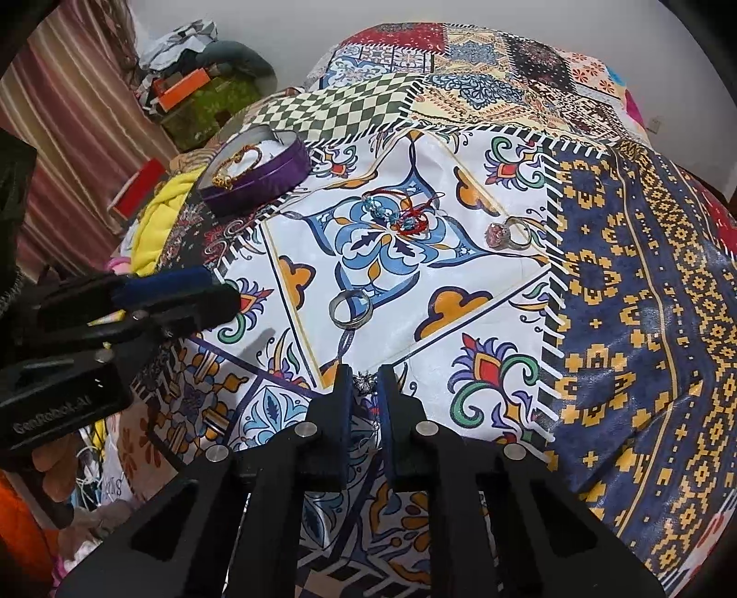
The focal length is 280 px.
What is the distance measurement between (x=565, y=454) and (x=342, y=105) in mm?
320

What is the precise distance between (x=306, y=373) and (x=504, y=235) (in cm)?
13.5

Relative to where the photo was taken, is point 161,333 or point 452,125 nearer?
point 161,333

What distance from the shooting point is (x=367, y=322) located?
5.48 inches

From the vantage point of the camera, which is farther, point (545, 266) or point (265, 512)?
point (545, 266)

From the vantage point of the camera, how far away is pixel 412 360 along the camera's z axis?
12.4cm

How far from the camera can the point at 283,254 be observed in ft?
0.576

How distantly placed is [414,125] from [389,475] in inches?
8.80

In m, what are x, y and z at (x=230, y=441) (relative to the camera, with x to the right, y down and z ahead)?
(-0.062, 0.065, 0.114)

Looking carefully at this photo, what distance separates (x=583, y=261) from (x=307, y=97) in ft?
1.122

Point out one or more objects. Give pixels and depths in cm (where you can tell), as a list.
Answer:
- small silvery trinket (365, 383): 12.3 cm
- red-and-blue beaded bracelet (401, 214)
- patchwork cloth (461, 258): 14.8 cm
- plain silver band (351, 309)
- pink-stoned ring (509, 233)

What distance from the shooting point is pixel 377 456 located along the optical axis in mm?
106

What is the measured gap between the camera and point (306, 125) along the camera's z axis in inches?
9.80

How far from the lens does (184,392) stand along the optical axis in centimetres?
13.5

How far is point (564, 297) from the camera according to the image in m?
0.123

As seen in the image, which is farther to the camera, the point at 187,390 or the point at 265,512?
the point at 187,390

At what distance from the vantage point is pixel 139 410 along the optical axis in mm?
138

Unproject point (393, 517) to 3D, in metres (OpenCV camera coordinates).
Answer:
(0.013, 0.083, 0.088)
